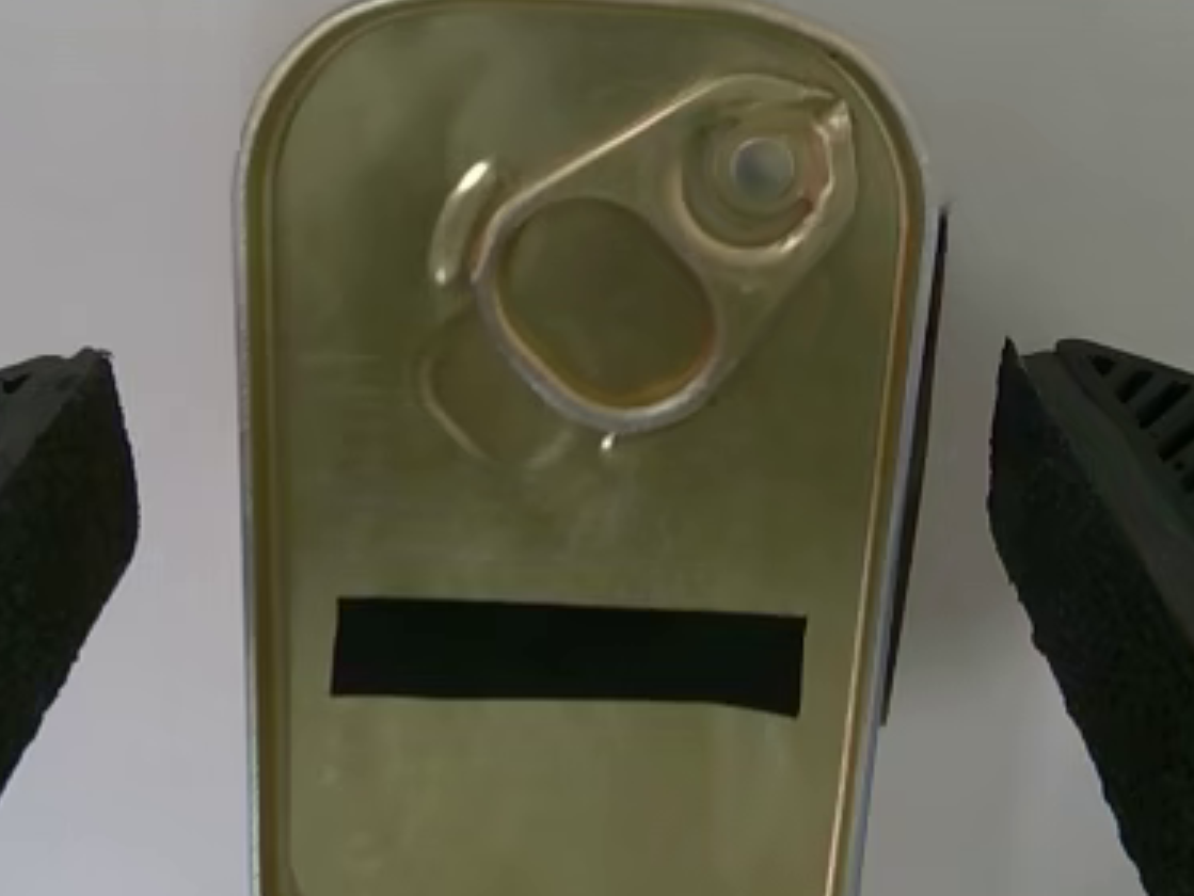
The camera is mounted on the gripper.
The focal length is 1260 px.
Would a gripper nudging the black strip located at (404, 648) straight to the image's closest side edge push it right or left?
left
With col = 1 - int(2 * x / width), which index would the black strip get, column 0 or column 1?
column 1
